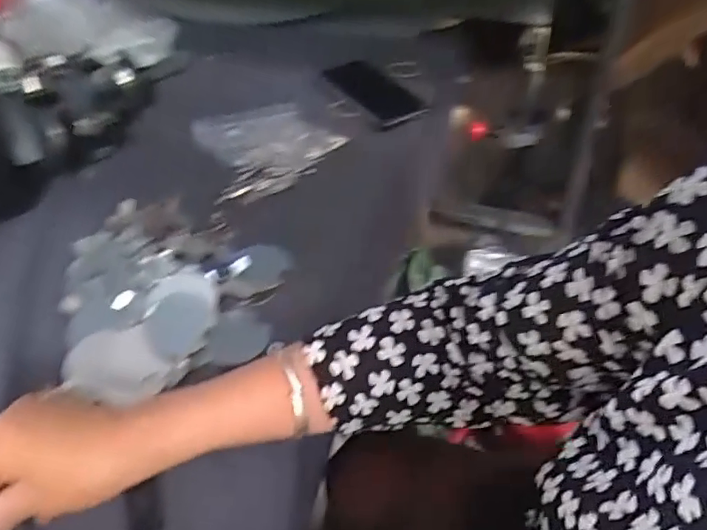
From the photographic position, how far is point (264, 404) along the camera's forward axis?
341 mm

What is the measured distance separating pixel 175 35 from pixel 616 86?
0.674m

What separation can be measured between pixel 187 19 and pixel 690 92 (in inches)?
33.63

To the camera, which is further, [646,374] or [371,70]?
[371,70]

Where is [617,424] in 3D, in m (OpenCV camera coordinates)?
(0.128, 0.077, 0.264)

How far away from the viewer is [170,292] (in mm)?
452

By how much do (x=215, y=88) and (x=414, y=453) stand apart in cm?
61.3

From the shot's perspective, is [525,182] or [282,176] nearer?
[282,176]

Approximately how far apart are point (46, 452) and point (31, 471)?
1.3cm

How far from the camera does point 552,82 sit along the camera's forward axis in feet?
4.120

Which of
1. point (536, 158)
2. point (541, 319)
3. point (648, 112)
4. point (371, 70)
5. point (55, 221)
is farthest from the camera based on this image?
point (536, 158)

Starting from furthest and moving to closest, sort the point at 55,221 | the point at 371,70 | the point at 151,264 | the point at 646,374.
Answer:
1. the point at 371,70
2. the point at 55,221
3. the point at 151,264
4. the point at 646,374

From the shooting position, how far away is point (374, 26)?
0.838 m

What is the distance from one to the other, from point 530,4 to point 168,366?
745mm

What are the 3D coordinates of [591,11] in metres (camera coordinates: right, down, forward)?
(0.460, -0.491, 1.059)

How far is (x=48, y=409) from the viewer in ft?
0.997

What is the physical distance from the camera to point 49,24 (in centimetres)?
76.8

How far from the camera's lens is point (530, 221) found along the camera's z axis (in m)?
1.038

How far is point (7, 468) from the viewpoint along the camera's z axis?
0.299m

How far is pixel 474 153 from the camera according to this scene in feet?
3.652

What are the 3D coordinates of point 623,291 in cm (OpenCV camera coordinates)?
(12.5, 1.2, 25.4)

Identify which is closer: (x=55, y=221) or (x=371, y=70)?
(x=55, y=221)

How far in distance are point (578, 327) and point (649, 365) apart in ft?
0.126
